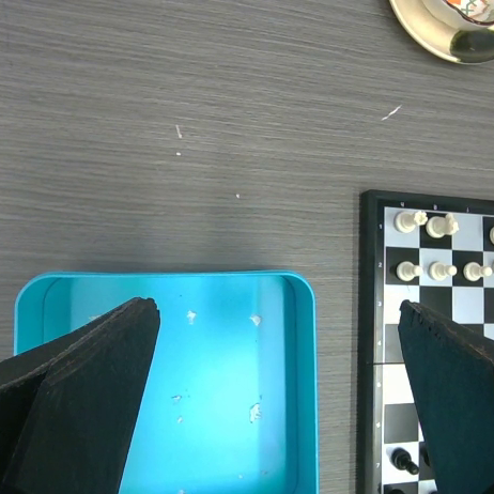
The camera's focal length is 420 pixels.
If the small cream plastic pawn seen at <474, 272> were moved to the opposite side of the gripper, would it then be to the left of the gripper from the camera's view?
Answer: Yes.
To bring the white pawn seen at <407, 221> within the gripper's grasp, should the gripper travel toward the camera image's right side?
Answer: Yes.
